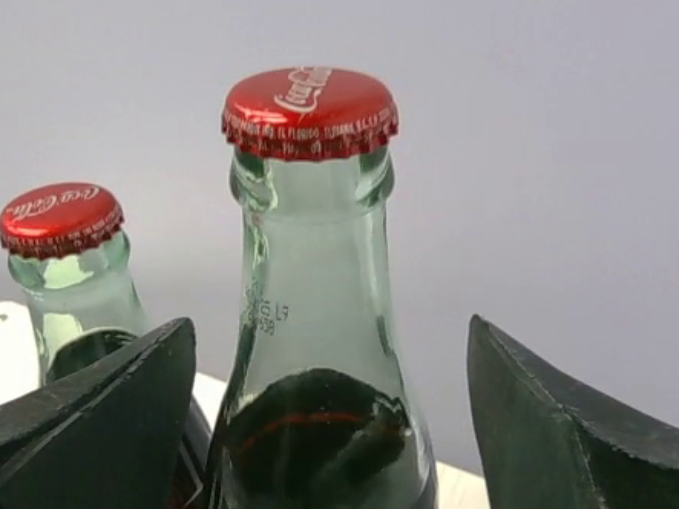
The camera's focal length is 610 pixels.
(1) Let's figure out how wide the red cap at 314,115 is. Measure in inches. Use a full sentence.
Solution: The width across the red cap at 314,115 works out to 1.1 inches.
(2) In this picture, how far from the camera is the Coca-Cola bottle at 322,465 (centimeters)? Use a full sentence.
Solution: The Coca-Cola bottle at 322,465 has a depth from the camera of 12.4 centimeters.
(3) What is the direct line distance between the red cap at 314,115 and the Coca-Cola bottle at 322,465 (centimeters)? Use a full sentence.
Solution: The distance from the red cap at 314,115 to the Coca-Cola bottle at 322,465 is 7.3 centimeters.
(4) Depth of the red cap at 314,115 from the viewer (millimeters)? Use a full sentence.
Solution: Relative to the camera, the red cap at 314,115 sits at a depth of 89 millimeters.
